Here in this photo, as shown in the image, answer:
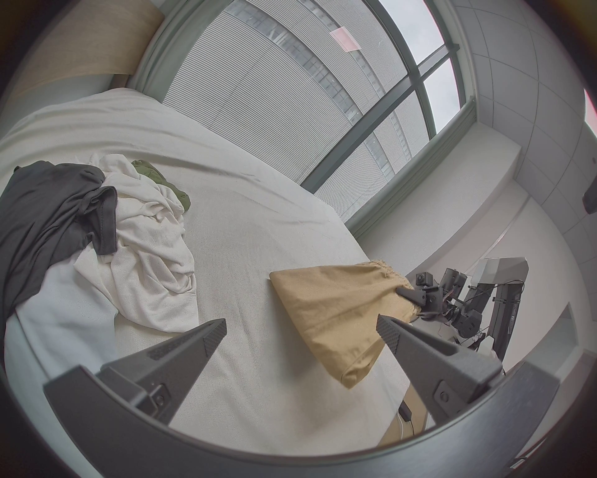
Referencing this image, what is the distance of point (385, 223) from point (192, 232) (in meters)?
2.18

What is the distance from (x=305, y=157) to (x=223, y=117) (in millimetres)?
729

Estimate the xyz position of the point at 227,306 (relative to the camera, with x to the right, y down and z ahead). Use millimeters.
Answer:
(-115, 110, 239)

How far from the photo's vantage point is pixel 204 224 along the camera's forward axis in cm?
31.8

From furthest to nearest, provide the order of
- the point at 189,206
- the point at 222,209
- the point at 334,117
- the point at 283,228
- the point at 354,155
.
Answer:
the point at 354,155 > the point at 334,117 > the point at 283,228 > the point at 222,209 > the point at 189,206

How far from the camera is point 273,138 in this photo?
3.591 feet

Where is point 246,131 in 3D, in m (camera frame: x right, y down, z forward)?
(-0.364, -0.761, 0.985)

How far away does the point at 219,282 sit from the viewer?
0.26 m

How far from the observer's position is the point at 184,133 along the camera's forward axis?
0.51 meters

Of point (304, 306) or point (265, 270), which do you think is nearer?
point (304, 306)

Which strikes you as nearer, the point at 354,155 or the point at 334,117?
the point at 334,117

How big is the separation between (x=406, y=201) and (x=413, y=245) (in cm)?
57.8

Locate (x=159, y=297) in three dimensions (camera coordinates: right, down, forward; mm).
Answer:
(-176, 75, 159)

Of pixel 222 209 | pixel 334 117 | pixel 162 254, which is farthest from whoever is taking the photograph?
pixel 334 117

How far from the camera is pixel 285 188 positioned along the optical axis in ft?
3.08

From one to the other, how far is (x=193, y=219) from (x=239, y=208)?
16.3cm

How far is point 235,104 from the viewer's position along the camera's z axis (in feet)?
2.70

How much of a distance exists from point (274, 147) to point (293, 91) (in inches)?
17.61

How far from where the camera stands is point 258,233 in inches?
17.16

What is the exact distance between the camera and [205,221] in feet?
1.06

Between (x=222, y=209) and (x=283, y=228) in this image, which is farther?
(x=283, y=228)

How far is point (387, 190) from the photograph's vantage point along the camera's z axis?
1.65 m

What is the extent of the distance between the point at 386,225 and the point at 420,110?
1.46 meters
